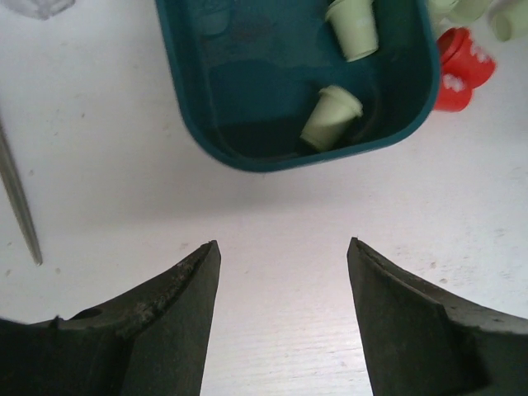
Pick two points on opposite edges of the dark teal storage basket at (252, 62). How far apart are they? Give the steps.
Actual size ≈ 16.1 cm
Opposite edges: (175, 85), (437, 85)
Size in the image = 437 − 175 = 262 px
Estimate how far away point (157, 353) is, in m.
0.074
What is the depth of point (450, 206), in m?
0.264
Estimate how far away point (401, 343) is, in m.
0.084
